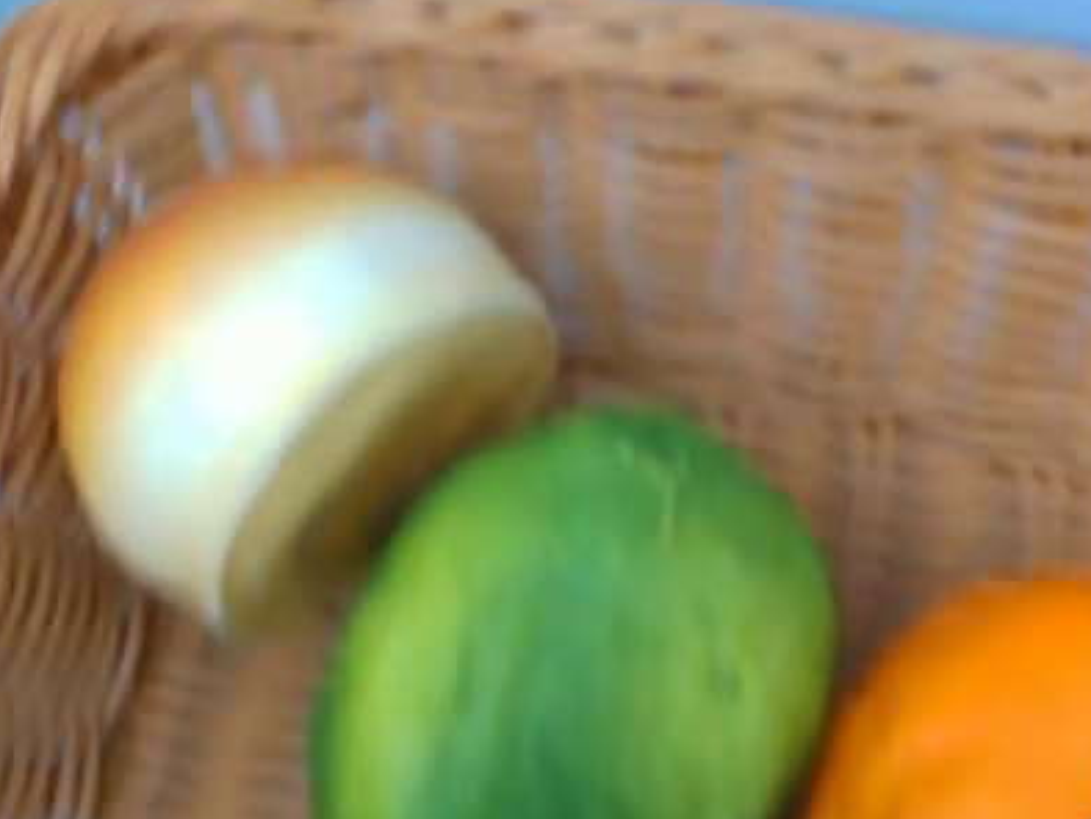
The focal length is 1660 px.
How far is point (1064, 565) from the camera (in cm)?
26.3
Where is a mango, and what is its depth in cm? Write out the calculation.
Location: (566, 693)
Edge pixels: (356, 609), (774, 818)
Apparent size = √((774 − 356)² + (818 − 609)²) = 467 px
Physical size ≈ 6.1 cm
Depth = focal length × physical size ÷ apparent size = 1660 × 6.1 ÷ 467 = 21.7 cm
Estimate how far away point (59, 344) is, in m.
0.242
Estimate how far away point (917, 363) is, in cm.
26.0
